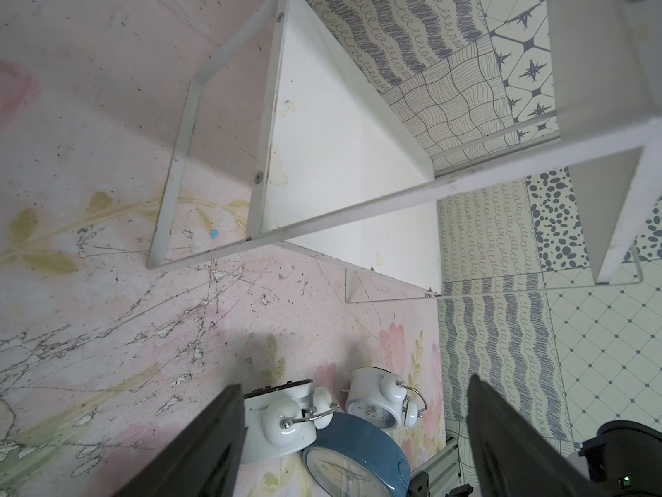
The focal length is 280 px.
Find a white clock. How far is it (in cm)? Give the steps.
Location: (380, 402)
Endpoints: (351, 382), (419, 417)
Apparent span = √((419 - 351)² + (417 - 382)²) = 76 px
True span ≈ 10.5 cm
Depth = focal length · true span / apparent span = 280 · 10.5 / 76 = 38.7 cm
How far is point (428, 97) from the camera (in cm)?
66.1
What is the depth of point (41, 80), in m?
0.213
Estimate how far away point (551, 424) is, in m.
0.637
